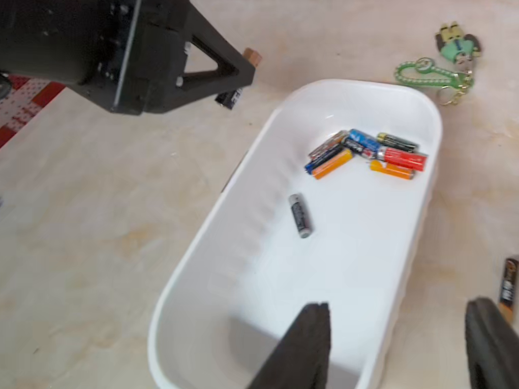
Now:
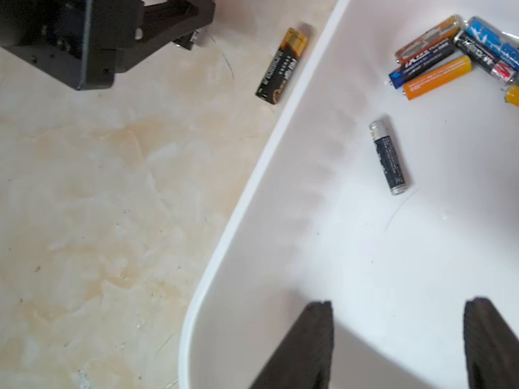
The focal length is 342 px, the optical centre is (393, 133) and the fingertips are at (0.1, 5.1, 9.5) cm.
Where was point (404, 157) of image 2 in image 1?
[310, 214]
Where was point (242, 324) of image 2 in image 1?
[196, 339]
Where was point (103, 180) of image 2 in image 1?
[105, 272]
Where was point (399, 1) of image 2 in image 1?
[309, 125]
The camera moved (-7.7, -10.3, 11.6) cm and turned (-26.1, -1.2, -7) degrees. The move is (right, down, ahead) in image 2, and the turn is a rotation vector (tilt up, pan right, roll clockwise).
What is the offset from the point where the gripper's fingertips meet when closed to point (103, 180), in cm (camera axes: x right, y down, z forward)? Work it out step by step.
Match in image 1: (105, 272)
Lens distortion: small, but non-square pixels can throw off triangulation
Estimated depth ≈ 25.1 cm
Right of the camera ≈ -21.4 cm
Down from the camera ≈ 3.2 cm
Offset = (right, down, depth) − fingertips = (-21.4, 3.2, 25.1) − (0.1, 5.1, 9.5) = (-21.5, -1.9, 15.6) cm
Between the fingers? no
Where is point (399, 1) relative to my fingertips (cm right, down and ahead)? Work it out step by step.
Match in image 1: (309, 125)
Lens distortion: small
Without the rotation = (309, 125) rotated by (26.1, 1.2, 7) degrees = (318, -56)
Parallax in x = 318 − 399 = -81 px
Pixels from centre = 318 − 393 = -75 px
Depth = (focal length × move right − pixels from centre × move ahead) / parallax = (342 × (-7.7) − (-75) × 11.6) / (-81) = (-2633.4 − (-870)) / (-81) = -1763.4 / (-81) = 21.8 cm
Right of the camera ≈ 0.4 cm
Down from the camera ≈ -7.8 cm
Offset = (right, down, depth) − fingertips = (0.4, -7.8, 21.8) − (0.1, 5.1, 9.5) = (0.3, -12.9, 12.3) cm
Between the fingers? no
